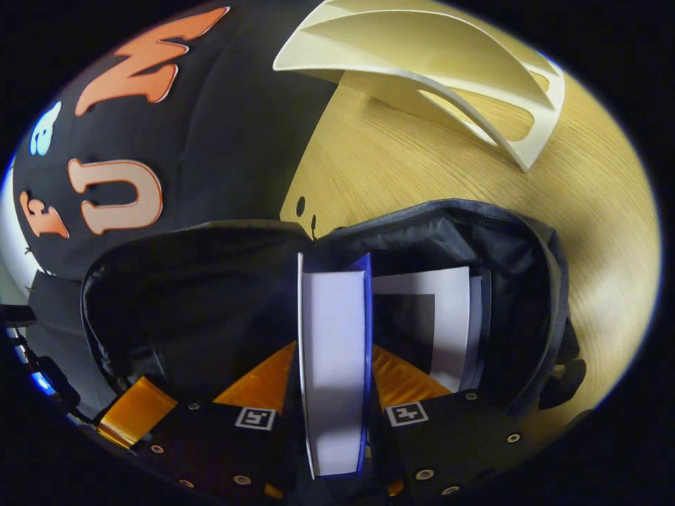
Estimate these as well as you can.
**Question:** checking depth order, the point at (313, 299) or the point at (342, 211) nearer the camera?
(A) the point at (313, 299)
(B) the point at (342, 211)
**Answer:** (A) the point at (313, 299)

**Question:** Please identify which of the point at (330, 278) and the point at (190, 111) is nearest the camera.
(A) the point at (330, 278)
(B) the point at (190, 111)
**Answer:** (A) the point at (330, 278)

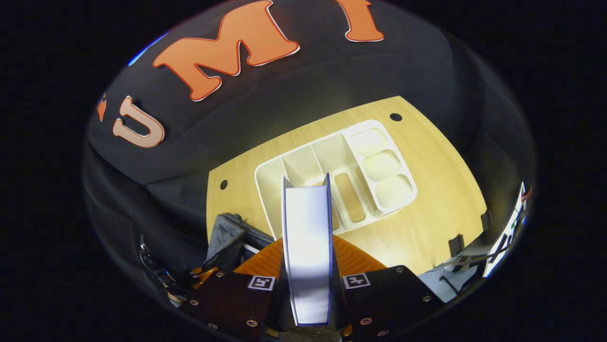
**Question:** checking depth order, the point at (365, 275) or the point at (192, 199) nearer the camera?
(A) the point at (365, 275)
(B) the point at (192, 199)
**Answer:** (A) the point at (365, 275)

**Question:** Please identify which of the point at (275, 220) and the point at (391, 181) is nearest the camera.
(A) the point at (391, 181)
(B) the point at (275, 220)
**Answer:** (A) the point at (391, 181)

